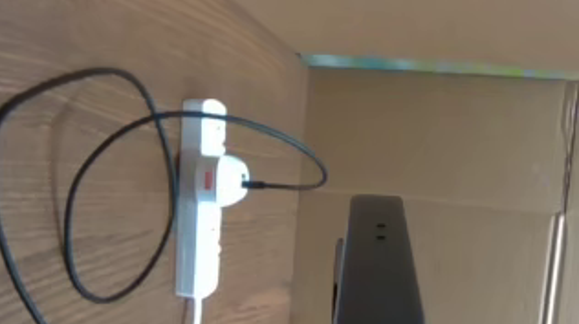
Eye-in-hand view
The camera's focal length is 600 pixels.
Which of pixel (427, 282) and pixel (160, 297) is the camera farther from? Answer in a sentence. As for pixel (427, 282) and pixel (160, 297), the farther away is pixel (427, 282).
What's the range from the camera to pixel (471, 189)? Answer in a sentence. The estimated depth of pixel (471, 189) from the camera is 961 mm.
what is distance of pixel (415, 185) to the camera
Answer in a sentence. The depth at pixel (415, 185) is 990 mm.
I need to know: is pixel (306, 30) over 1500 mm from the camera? No
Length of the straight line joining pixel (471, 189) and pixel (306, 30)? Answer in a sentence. A straight line from pixel (471, 189) to pixel (306, 30) would be 378 mm long.
